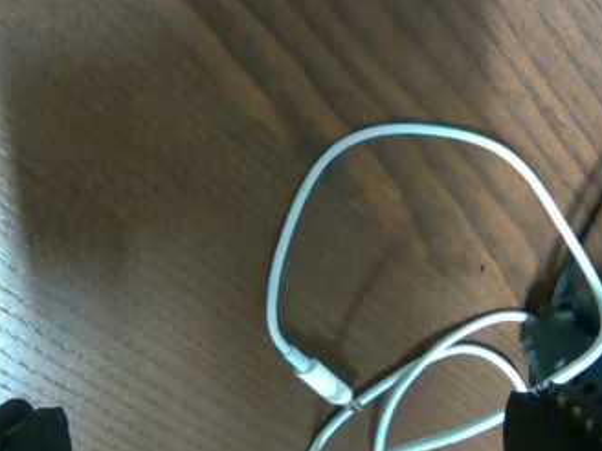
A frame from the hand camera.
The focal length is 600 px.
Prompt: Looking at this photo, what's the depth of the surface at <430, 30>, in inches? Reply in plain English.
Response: The surface at <430, 30> sits 7.1 in from the camera.

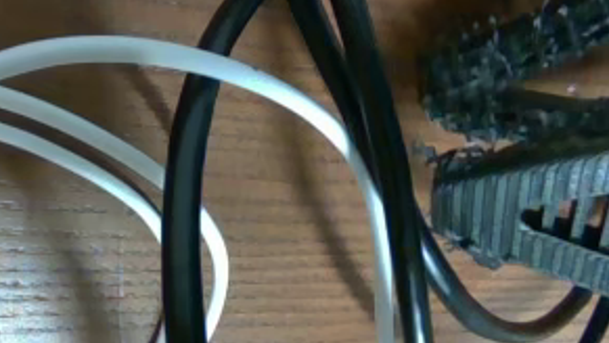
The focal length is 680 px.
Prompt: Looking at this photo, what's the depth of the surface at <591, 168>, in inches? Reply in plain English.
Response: The surface at <591, 168> sits 4.5 in from the camera.

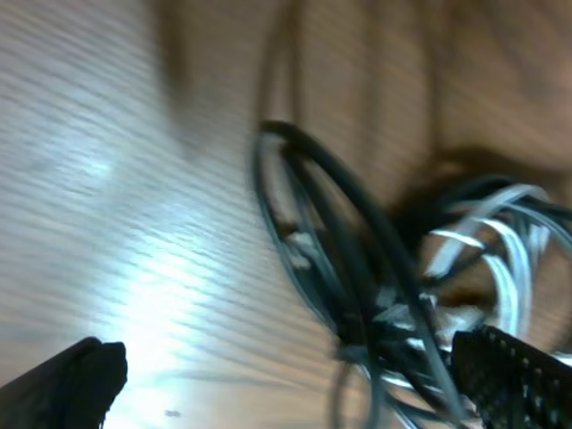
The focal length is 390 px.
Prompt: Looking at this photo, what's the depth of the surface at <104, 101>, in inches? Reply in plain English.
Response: The surface at <104, 101> sits 5.1 in from the camera.

